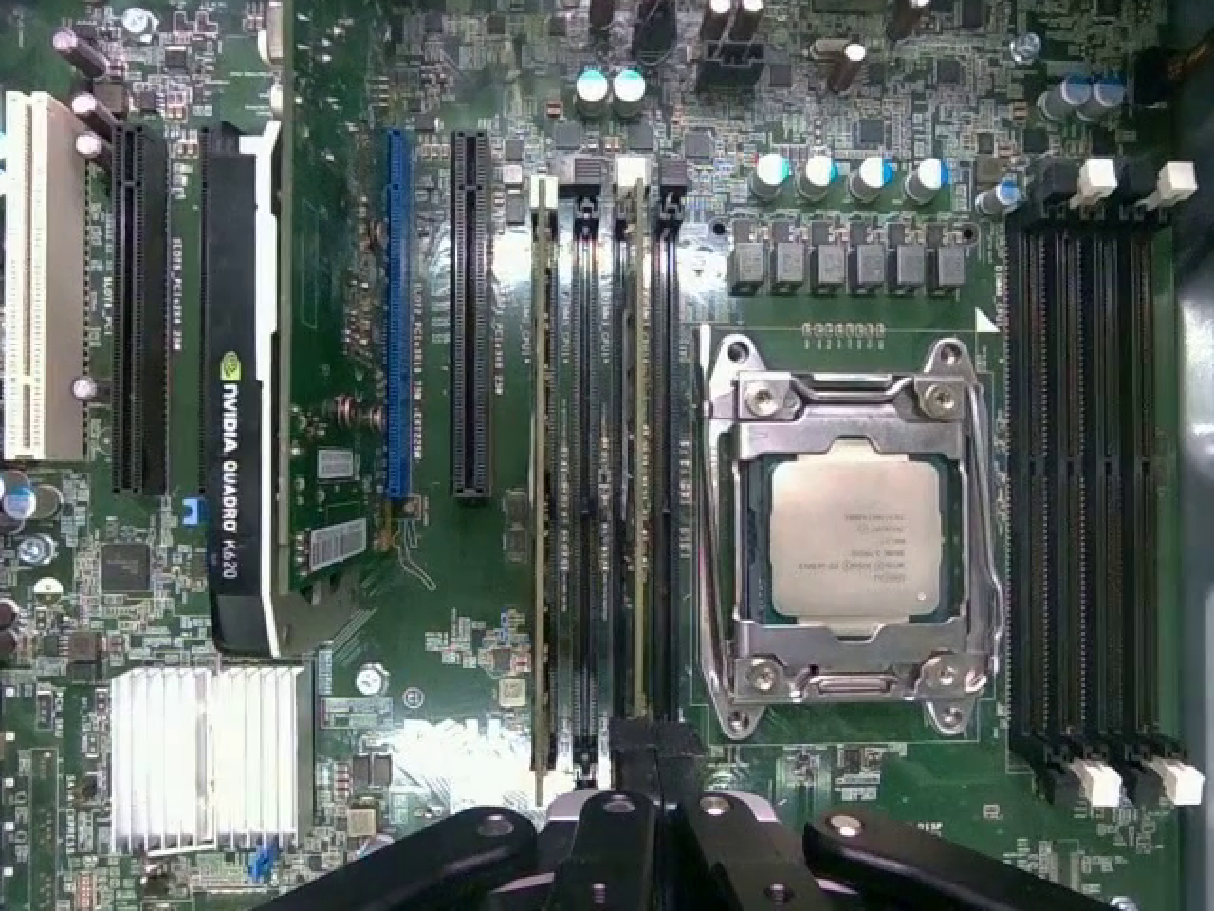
<question>34 mm wide hole, the processor socket @ (850, 539) pass or not
(A) No
(B) Yes</question>
<answer>(A) No</answer>
<question>please estimate depth for the finned heatsink @ (203, 756)
(A) 378 mm
(B) 177 mm
(C) 806 mm</question>
<answer>(B) 177 mm</answer>
<question>Tell me which of the graphics card @ (243, 378) and the processor socket @ (850, 539) is more distant from the lens.
(A) the graphics card
(B) the processor socket</question>
<answer>(B) the processor socket</answer>
